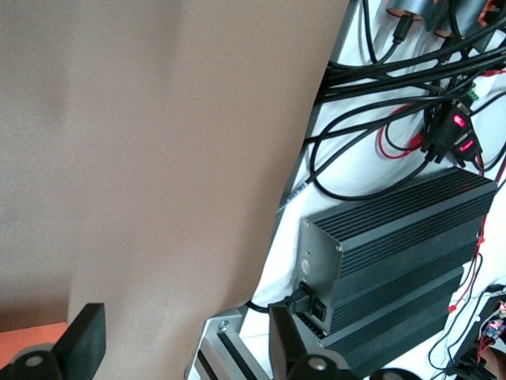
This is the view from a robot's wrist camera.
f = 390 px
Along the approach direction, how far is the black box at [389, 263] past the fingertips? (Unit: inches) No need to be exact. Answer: Around 9 inches
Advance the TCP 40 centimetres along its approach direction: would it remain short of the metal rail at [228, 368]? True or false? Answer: False
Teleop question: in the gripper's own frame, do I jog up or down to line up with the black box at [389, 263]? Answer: Down
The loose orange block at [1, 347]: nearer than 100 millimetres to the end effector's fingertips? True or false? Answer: False
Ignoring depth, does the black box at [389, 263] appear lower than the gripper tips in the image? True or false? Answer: False
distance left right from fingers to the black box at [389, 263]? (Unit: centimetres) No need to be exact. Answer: 20 centimetres right
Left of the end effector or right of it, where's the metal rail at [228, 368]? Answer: Right
